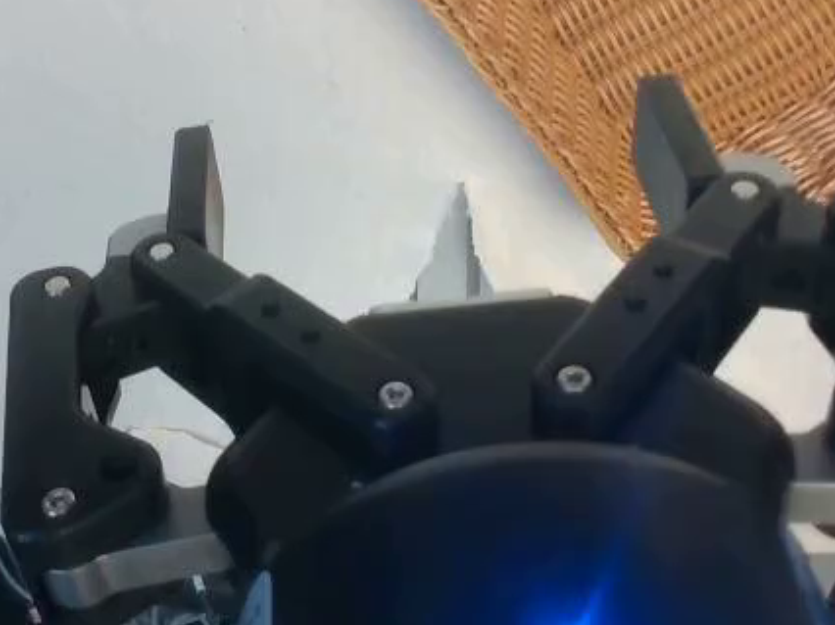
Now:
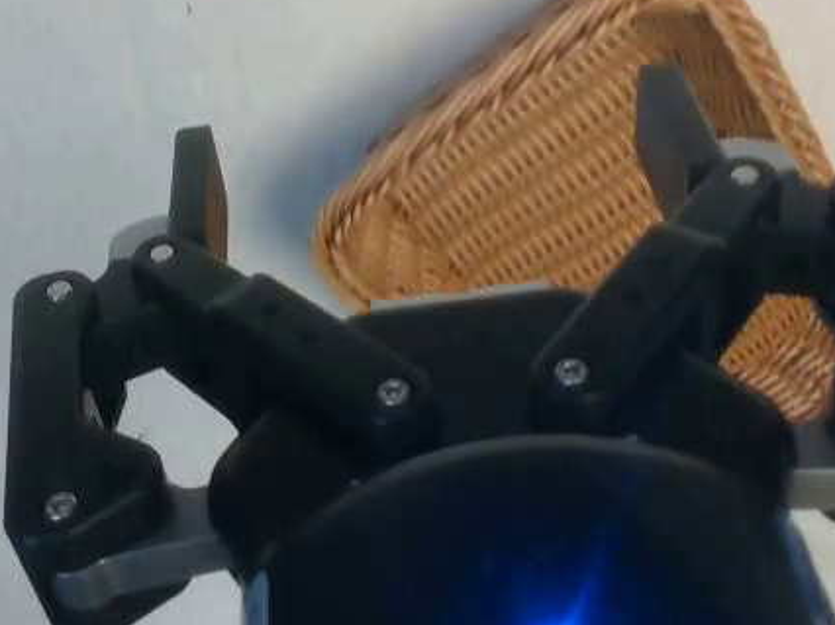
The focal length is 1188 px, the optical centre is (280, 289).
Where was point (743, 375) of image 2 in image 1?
[793, 106]
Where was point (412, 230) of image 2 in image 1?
out of view
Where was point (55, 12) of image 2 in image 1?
out of view
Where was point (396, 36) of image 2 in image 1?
out of view
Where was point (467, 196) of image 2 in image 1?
out of view
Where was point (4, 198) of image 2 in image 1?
out of view
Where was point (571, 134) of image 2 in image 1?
out of view
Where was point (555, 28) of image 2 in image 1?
out of view
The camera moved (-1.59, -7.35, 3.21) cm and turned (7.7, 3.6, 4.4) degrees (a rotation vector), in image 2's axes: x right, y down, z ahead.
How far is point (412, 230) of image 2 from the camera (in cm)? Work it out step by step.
Match in image 1: out of view, so can't triangulate
Depth ~ 55.3 cm
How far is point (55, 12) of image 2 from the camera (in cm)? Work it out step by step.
Match in image 1: out of view, so can't triangulate
Depth ~ 48.6 cm
